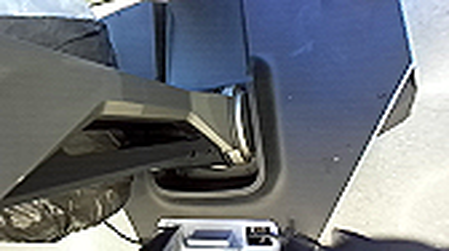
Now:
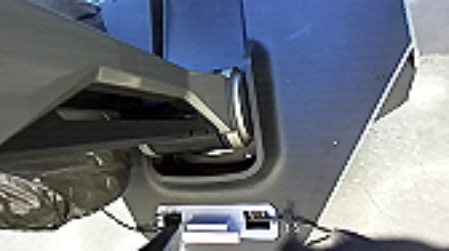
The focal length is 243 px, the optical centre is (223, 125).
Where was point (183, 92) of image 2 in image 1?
[185, 114]
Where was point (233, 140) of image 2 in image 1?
[236, 158]
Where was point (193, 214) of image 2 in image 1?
[195, 230]
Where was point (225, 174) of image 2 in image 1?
[227, 190]
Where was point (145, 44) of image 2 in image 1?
[148, 59]
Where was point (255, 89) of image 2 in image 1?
[257, 106]
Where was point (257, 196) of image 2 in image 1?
[260, 212]
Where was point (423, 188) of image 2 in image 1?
[425, 201]
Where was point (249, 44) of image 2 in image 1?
[252, 60]
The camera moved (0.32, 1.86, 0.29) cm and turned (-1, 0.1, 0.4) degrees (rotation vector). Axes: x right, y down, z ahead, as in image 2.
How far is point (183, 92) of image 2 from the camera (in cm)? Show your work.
In image 1: (185, 114)
Lens distortion: small
Corrected for the turn = (185, 114) rotated by (1, -0.1, -0.4) degrees = (184, 110)
Disparity in y = 110 - 92 = 18 px
Pixels from centre = 110 - 125 = -15 px
Depth = (focal length * move down - pixels from centre * move ahead) / disparity = (243 * 1.86 - (-15) * 0.29) / 18 = (451.98 - (-4.35)) / 18 = 456.33 / 18 = 25.4 cm
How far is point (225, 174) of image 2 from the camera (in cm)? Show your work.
In image 1: (227, 190)
Lens distortion: small
Corrected for the turn = (227, 190) rotated by (1, -0.1, -0.4) degrees = (227, 185)
Disparity in y = 185 - 174 = 11 px
Pixels from centre = 185 - 125 = 60 px
Depth = (focal length * move down - pixels from centre * move ahead) / disparity = (243 * 1.86 - 60 * 0.29) / 11 = (451.98 - 17.4) / 11 = 434.58 / 11 = 39.5 cm
